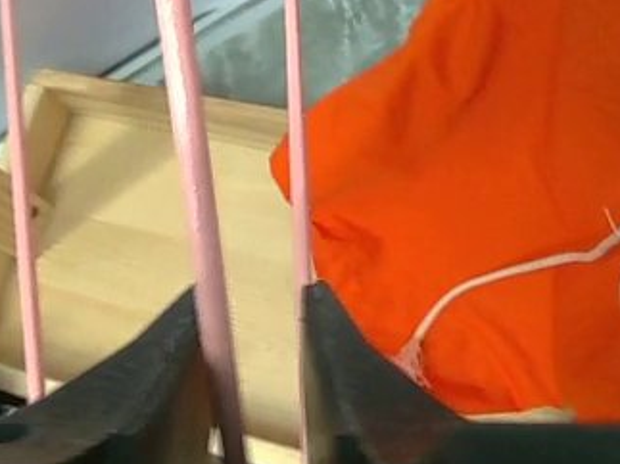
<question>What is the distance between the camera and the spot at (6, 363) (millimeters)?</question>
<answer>552</answer>
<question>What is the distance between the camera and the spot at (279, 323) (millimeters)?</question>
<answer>537</answer>
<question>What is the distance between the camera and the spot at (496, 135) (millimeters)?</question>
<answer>475</answer>
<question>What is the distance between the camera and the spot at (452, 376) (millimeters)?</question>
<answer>496</answer>
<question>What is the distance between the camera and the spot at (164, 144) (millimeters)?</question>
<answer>590</answer>
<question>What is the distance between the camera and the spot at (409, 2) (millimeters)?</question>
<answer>607</answer>
